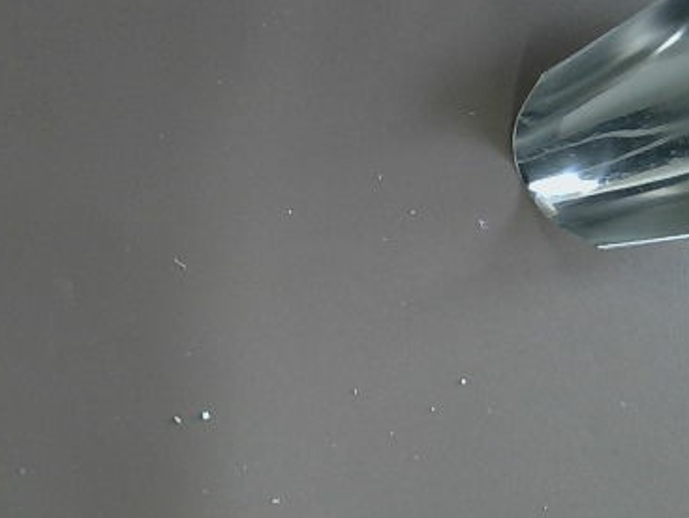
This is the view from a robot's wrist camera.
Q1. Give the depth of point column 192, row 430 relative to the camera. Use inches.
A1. 13.5 in.

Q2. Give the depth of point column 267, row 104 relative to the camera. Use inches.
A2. 13.0 in.

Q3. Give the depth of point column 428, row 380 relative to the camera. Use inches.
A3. 13.6 in.

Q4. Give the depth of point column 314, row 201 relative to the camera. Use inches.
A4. 13.2 in.

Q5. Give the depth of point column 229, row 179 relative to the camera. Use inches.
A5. 13.1 in.

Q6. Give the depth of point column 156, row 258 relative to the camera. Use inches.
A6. 13.1 in.

